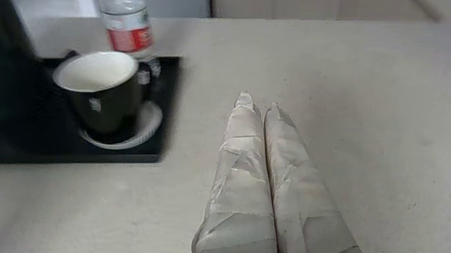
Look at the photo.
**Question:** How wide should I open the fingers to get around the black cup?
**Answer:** 87 millimeters

